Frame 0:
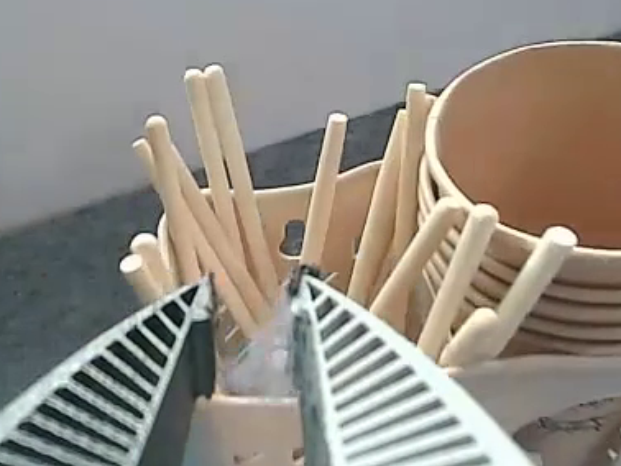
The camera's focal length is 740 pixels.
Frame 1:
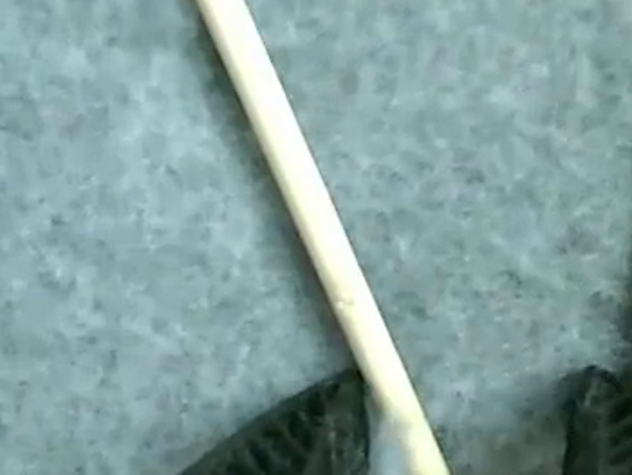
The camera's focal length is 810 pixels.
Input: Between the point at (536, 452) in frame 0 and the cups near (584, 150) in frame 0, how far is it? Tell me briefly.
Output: 89 millimetres
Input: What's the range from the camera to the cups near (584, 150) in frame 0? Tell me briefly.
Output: Somewhere near 217 millimetres.
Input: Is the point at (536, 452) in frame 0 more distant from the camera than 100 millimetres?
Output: yes
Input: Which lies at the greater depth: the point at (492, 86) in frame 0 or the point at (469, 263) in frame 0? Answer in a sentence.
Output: I think the point at (492, 86) in frame 0.
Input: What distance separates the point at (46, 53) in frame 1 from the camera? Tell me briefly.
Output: About 113 millimetres.
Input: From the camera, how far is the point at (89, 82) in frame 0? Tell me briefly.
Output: Somewhere near 402 millimetres.
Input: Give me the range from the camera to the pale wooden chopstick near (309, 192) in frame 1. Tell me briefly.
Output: Roughly 113 millimetres from the viewpoint.
